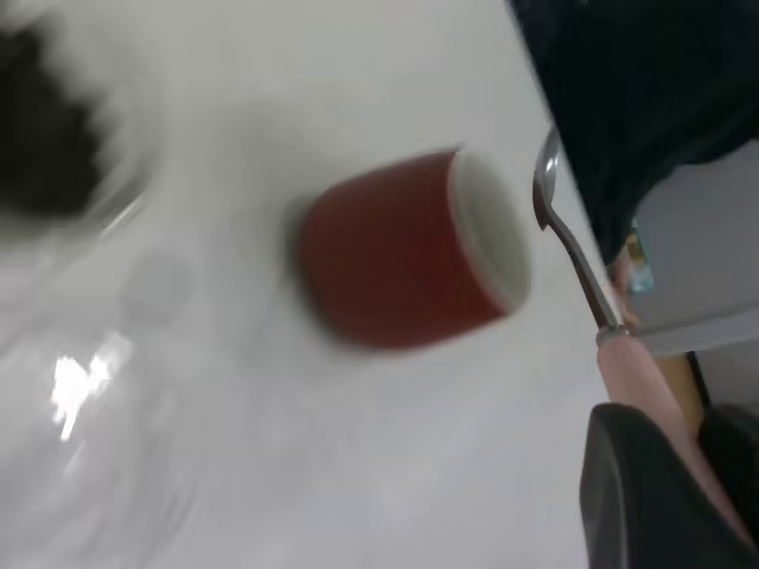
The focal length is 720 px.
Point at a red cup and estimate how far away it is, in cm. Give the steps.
Pixel: (415, 251)
Edges: (385, 167), (442, 338)
Size in the image = √((442 - 385)² + (338 - 167)²) = 180 px
Real size ≈ 8.1 cm
Depth = focal length × real size / size in the image = 720 × 8.1 / 180 = 32.4 cm
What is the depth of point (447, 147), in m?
0.540
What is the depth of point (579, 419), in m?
0.627
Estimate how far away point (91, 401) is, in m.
0.232
